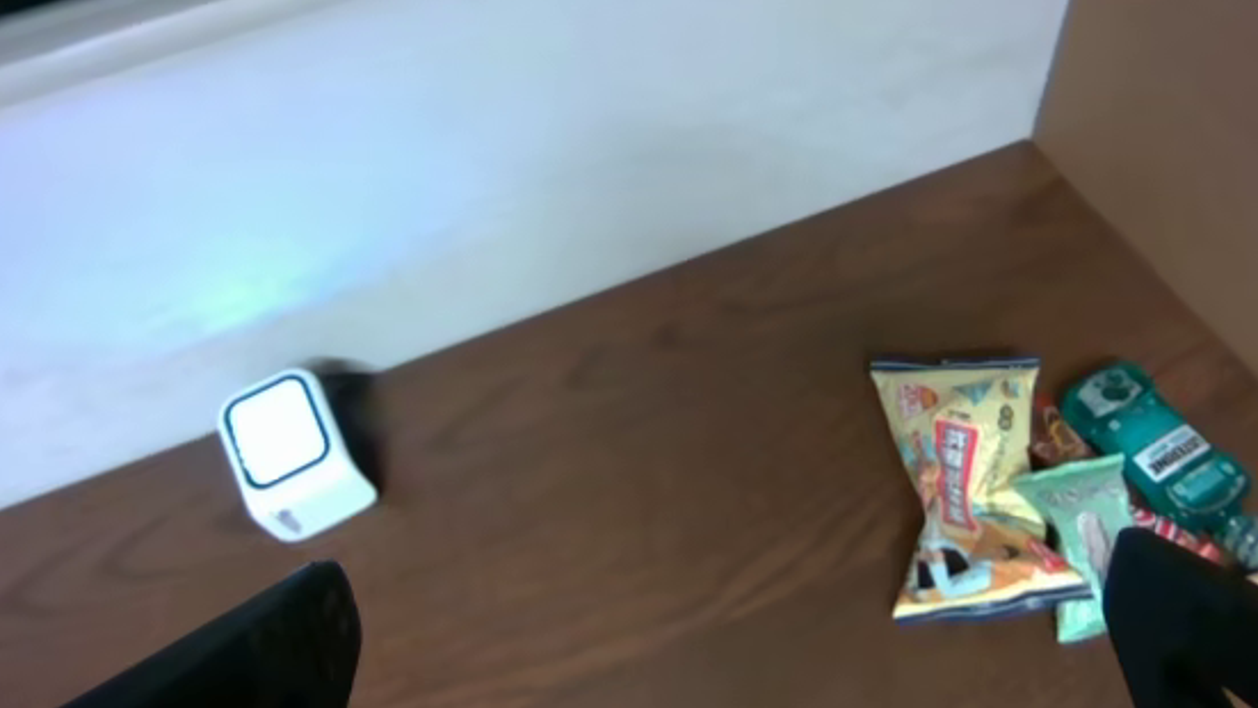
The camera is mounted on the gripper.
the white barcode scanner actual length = 134 mm
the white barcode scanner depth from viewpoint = 599 mm
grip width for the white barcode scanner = 90 mm
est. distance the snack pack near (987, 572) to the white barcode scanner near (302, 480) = 537 mm
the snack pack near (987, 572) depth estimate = 527 mm
